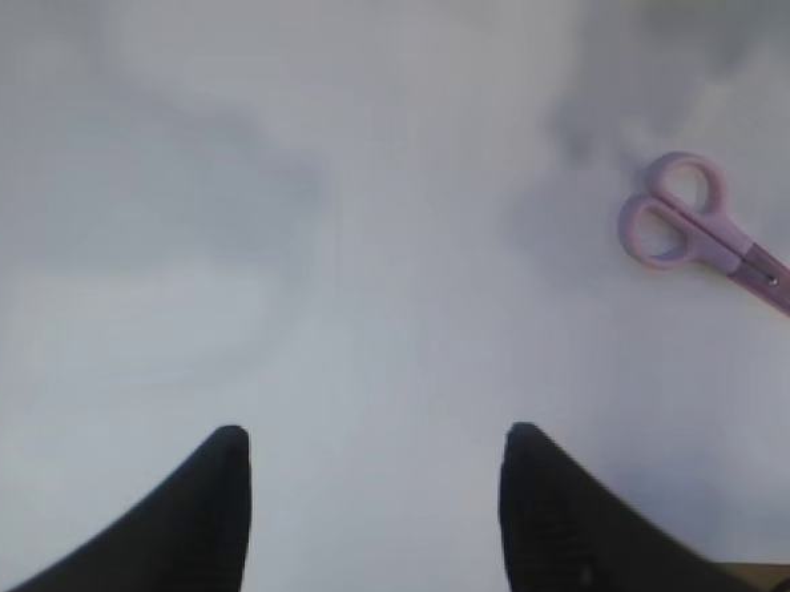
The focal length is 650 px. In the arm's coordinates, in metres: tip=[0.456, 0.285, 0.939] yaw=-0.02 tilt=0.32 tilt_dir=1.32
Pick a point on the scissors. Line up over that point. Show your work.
Scissors: pixel (714, 240)
Spot straight below the gripper: (344, 353)
Gap right in the picture ≈ 0.166 m
Gap up in the picture ≈ 0.051 m
Picture right, in the arm's axes = (cos(yaw), sin(yaw)) = (cos(-0.02), sin(-0.02)) = (1.000, -0.020)
Picture up, in the arm's axes = (-sin(yaw), cos(yaw)) = (0.020, 1.000)
Move = gap right × picture right + gap up × picture up = 0.166 × (1.000, -0.020) + 0.051 × (0.020, 1.000) = (0.167, 0.048) m
Goal = tip + move = (0.456, 0.285) + (0.167, 0.048) = (0.623, 0.333) m
Length of the move = √(0.167² + 0.048²) = 0.174 m
Already lined up (within 0.02 m)? 0.174 ≥ 0.02, so no
